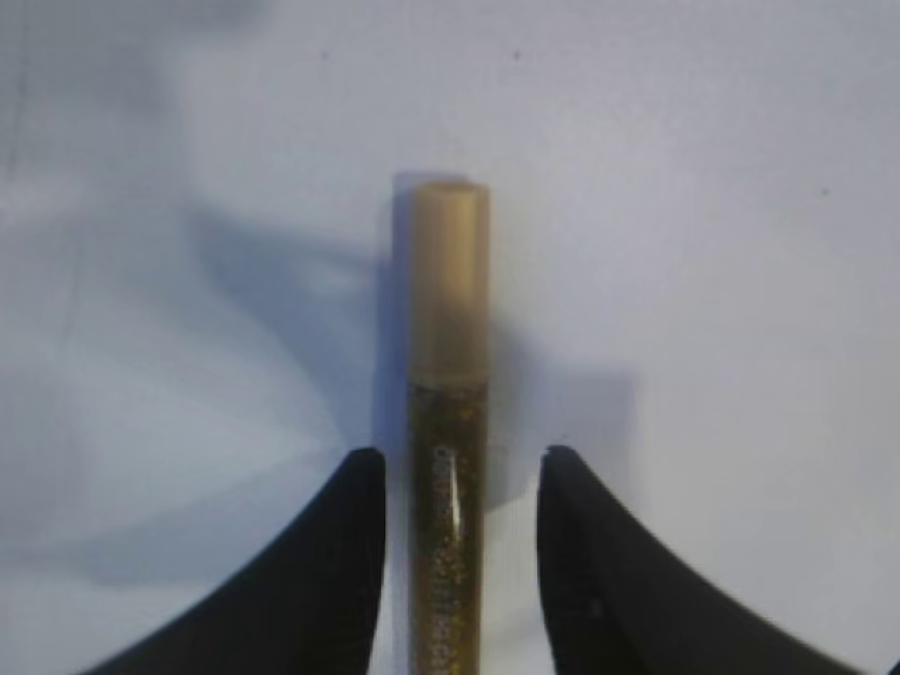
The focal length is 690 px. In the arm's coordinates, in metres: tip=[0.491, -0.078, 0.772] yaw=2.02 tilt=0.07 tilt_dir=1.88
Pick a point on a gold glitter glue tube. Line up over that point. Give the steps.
Gold glitter glue tube: pixel (446, 422)
Going straight down, the gripper lands at: (463, 495)
Error right in the picture ~ -0.004 m
Error up in the picture ~ 0.017 m
Picture right, in the arm's axes = (cos(yaw), sin(yaw)) = (cos(2.02), sin(2.02)) = (-0.434, 0.901)
Picture up, in the arm's axes = (-sin(yaw), cos(yaw)) = (-0.901, -0.434)
Move = error right * picture right + error up * picture up = -0.004 * (-0.434, 0.901) + 0.017 * (-0.901, -0.434) = (-0.014, -0.011) m
Target = tip + move = (0.491, -0.078) + (-0.014, -0.011) = (0.477, -0.089) m
Distance to move = sqrt((-0.014)**2 + (-0.011)**2) = 0.018 m
Lined up before moving (within 0.02 m)? 0.018 < 0.02, so yes
